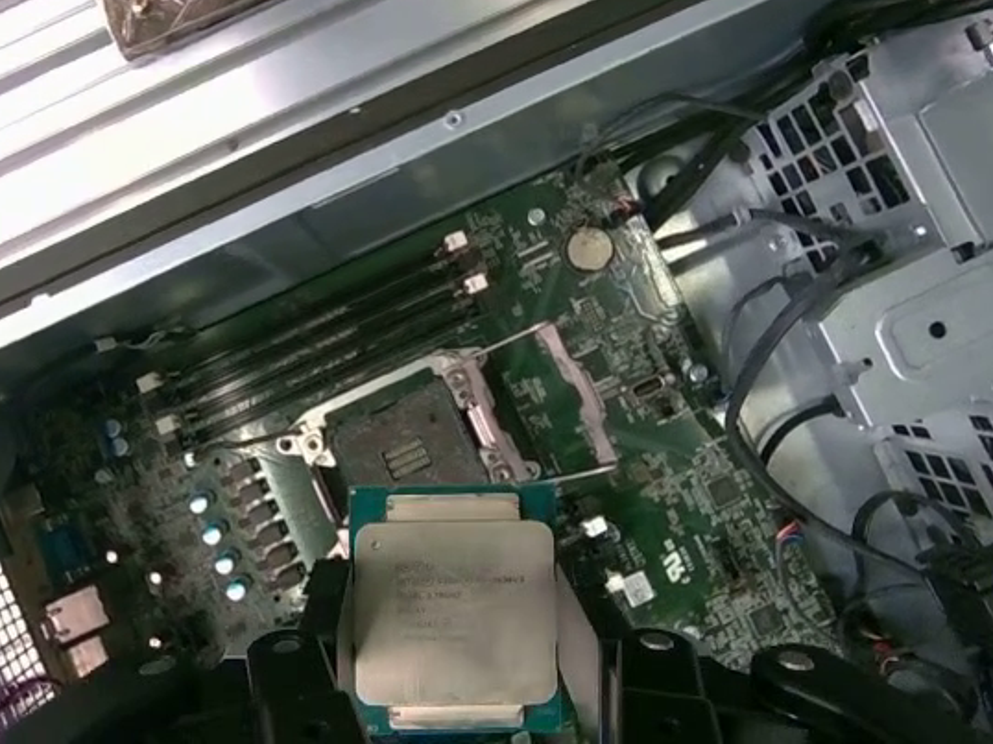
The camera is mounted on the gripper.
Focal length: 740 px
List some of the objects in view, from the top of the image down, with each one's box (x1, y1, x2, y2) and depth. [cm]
green computer motherboard: [30, 166, 829, 668]; 32.9 cm
black cable: [657, 209, 858, 251]; 31.4 cm
black RAM slot: [190, 303, 476, 445]; 32.9 cm
black cable: [759, 397, 842, 465]; 33.0 cm
black cable: [851, 489, 976, 598]; 30.9 cm
metal CPU socket: [354, 495, 557, 729]; 15.4 cm
black cable: [834, 582, 927, 644]; 31.2 cm

